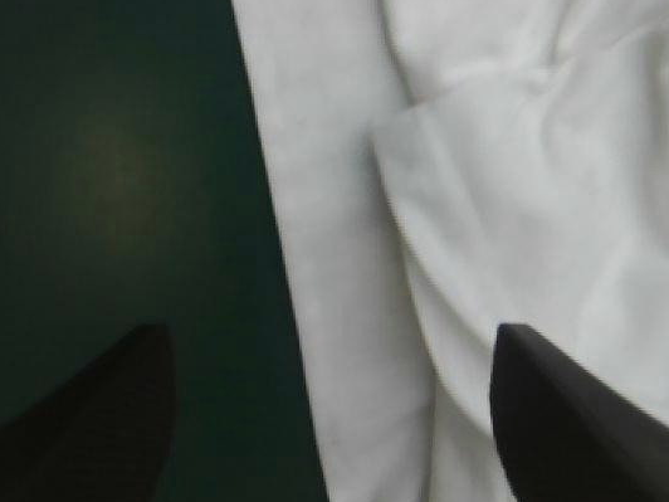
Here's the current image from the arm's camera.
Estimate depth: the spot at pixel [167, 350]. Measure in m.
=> Somewhere near 0.116 m.
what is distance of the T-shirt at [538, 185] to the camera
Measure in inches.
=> Depth: 7.1 in.
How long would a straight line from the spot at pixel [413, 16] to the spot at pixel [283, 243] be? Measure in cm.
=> I'd say 8.0 cm.
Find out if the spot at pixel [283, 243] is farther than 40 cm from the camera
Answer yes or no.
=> no
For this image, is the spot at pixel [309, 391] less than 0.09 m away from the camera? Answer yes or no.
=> no
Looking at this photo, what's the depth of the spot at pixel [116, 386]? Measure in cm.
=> 9.4 cm or so.
